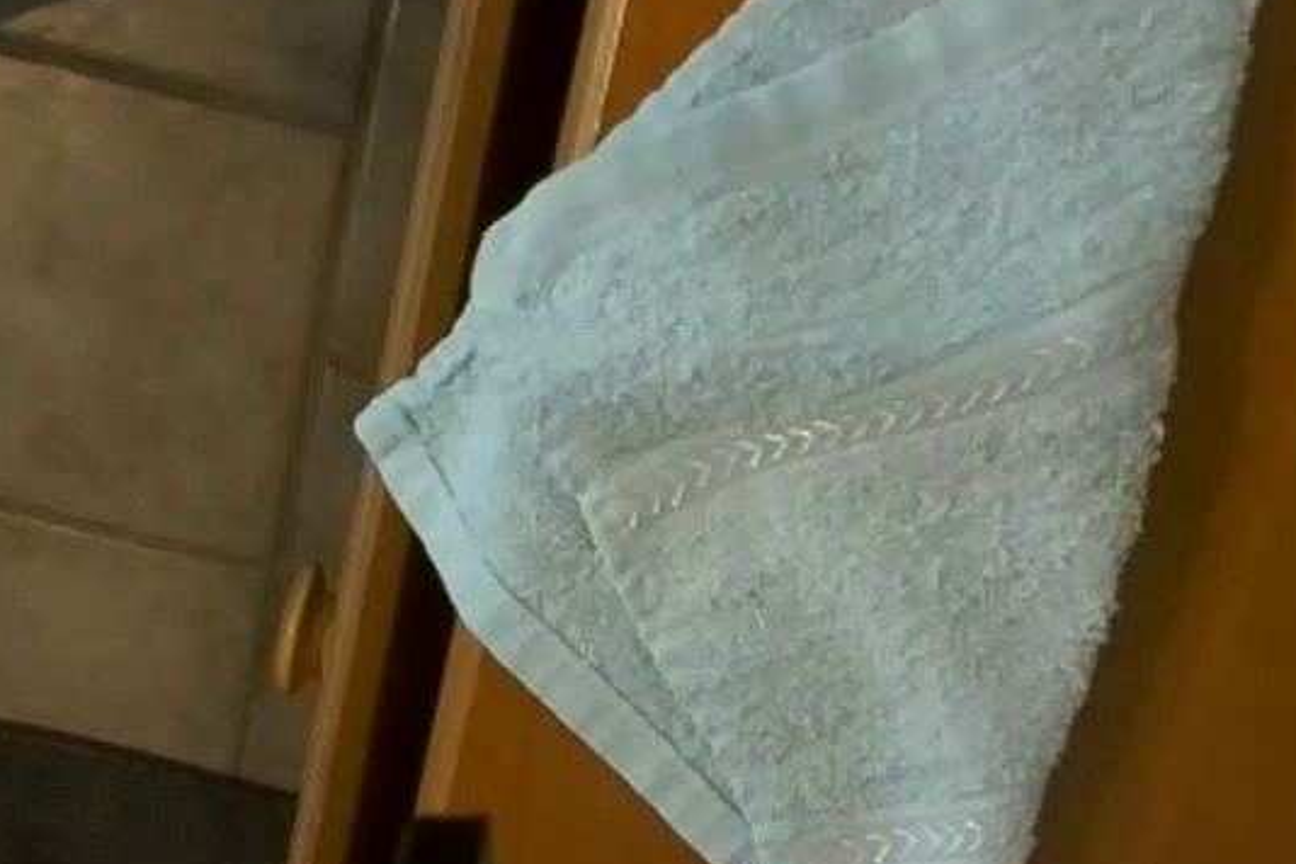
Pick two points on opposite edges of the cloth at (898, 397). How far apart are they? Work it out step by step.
Physical size ≈ 14.5 cm
Endpoints: (477, 260), (1144, 477)
Apparent size = √((1144 − 477)² + (477 − 260)²) = 701 px
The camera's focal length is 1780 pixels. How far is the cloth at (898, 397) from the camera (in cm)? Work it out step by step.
Depth = focal length × physical size / apparent size = 1780 × 14.5 / 701 = 36.8 cm
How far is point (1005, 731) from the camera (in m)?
0.389
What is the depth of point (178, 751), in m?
1.368
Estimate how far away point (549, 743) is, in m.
0.396
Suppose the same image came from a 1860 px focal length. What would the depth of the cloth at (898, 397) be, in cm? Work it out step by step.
Depth = focal length × physical size / apparent size = 1860 × 14.5 / 701 = 38.5 cm
